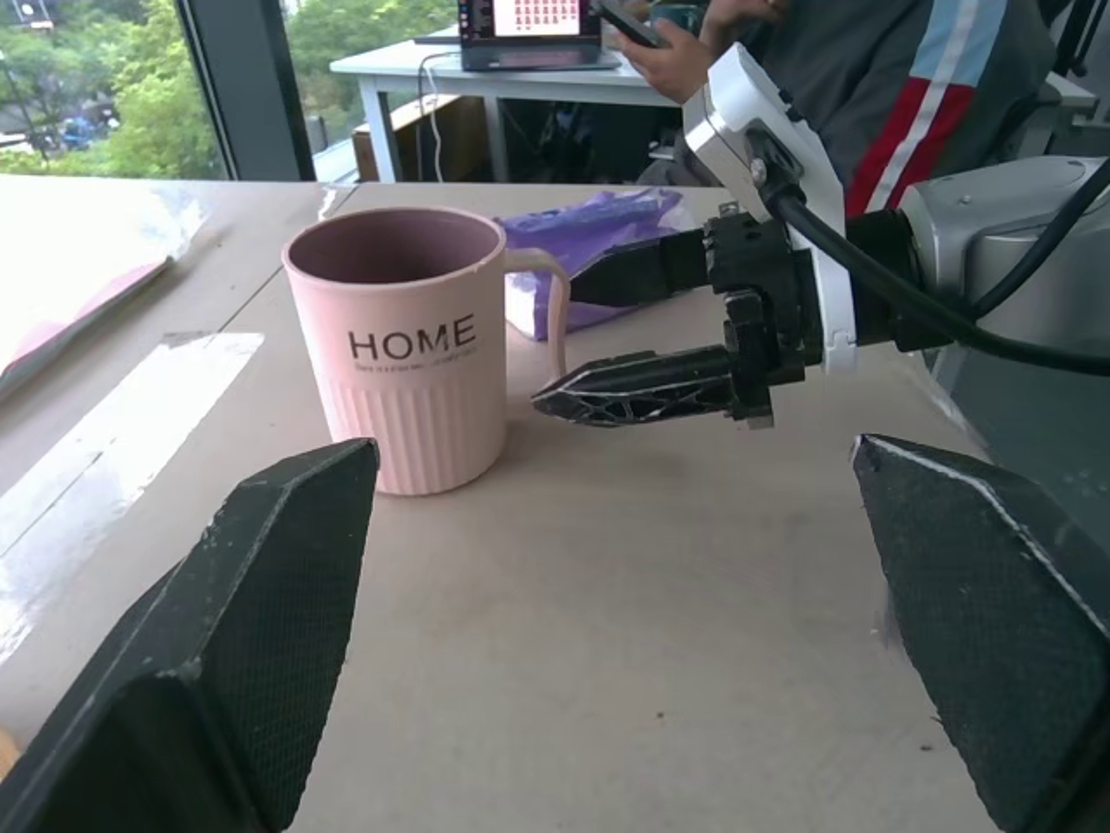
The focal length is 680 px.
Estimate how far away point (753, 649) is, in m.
0.236
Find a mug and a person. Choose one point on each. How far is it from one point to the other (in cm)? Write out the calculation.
Mug: at (417, 356), depth ≈ 25.0 cm
Person: at (868, 87), depth ≈ 81.2 cm
Difference across the image ≈ 57.0 cm
Depth difference = 81.2 - 25.0 = 56.2 cm
Total distance = √(difference across the image² + depth difference²) = √(57.0² + 56.2²) = 80.0 cm
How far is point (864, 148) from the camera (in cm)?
81.8
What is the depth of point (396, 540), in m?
0.278
